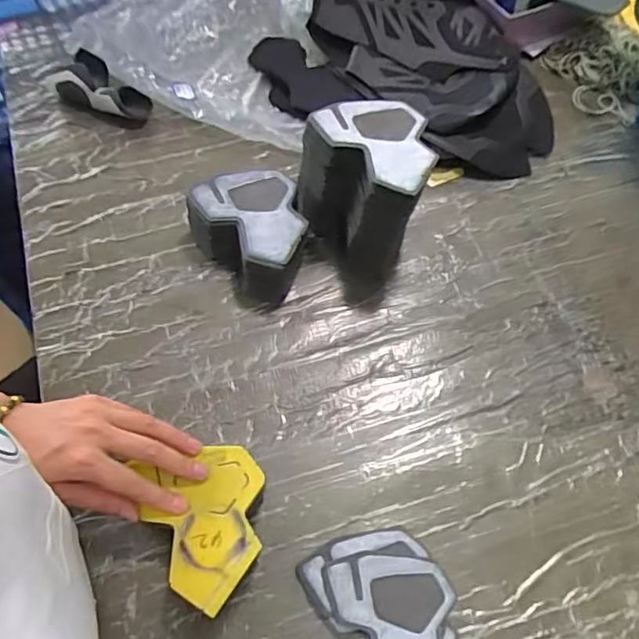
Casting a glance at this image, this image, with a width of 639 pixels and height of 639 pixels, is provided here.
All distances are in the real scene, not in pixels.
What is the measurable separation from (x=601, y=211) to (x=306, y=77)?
14.95 inches

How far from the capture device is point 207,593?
41.3 cm

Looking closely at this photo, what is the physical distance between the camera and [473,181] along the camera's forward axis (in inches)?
26.00

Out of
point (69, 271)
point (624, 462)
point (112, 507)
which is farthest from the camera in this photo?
point (69, 271)

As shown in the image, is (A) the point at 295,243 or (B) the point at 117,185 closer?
(A) the point at 295,243

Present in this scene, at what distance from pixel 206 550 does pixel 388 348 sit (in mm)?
248

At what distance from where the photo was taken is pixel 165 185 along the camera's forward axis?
0.638 metres

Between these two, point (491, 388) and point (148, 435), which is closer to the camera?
point (148, 435)

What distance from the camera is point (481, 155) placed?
2.161 feet

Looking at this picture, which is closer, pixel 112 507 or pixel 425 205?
pixel 112 507

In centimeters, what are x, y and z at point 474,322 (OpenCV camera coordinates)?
(15.7, 0.3, 58.3)

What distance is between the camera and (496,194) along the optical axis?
2.157 ft

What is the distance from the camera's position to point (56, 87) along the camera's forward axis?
0.663 m

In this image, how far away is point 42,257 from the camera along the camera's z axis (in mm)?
590

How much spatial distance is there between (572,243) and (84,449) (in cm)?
53.0

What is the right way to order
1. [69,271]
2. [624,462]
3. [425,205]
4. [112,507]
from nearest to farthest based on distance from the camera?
[112,507], [624,462], [69,271], [425,205]

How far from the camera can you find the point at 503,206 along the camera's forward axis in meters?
0.650

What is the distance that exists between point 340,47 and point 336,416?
0.445 metres

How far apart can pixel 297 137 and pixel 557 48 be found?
14.49 inches

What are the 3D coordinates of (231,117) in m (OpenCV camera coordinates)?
(-0.101, -0.233, 0.661)

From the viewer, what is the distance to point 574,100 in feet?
2.348

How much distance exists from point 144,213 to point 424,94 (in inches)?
13.67

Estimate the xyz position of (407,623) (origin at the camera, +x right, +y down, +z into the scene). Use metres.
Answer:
(0.069, 0.240, 0.453)
